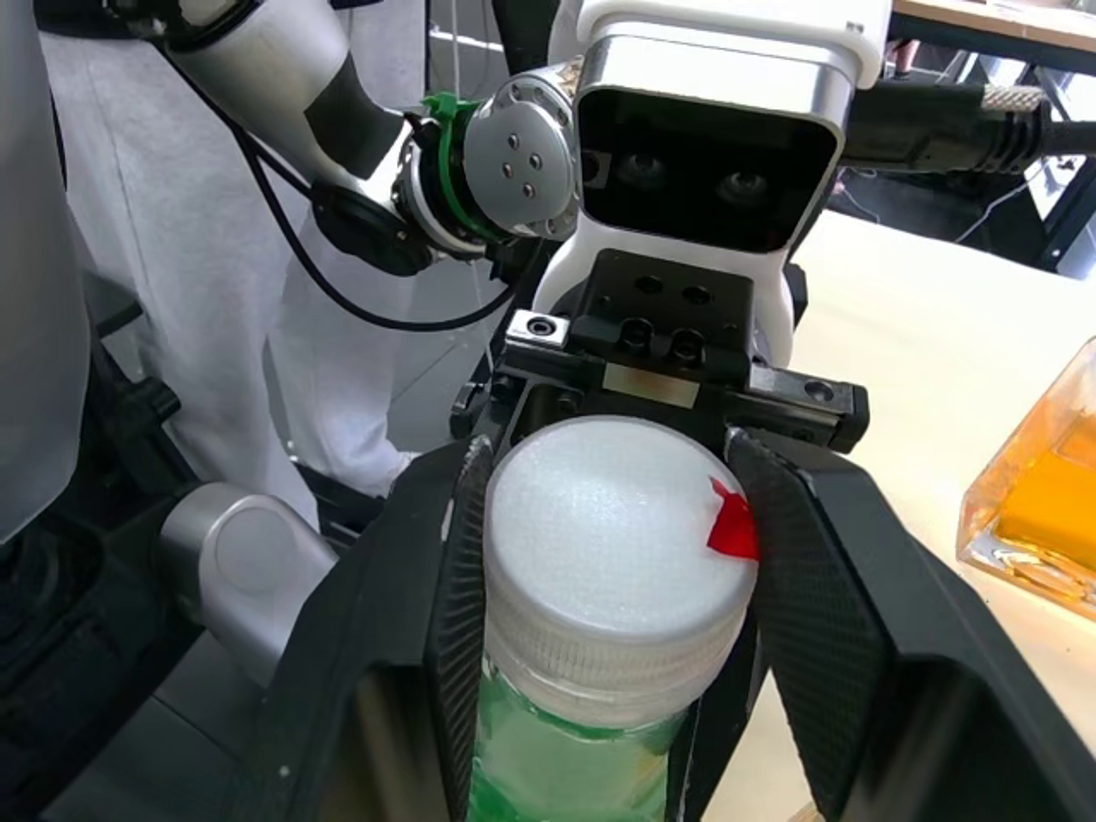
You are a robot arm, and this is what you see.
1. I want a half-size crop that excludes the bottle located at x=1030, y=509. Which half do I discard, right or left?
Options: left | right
right
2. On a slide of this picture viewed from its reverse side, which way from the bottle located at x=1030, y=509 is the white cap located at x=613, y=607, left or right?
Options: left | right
right
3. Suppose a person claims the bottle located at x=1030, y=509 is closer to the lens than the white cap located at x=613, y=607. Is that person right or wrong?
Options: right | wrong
wrong
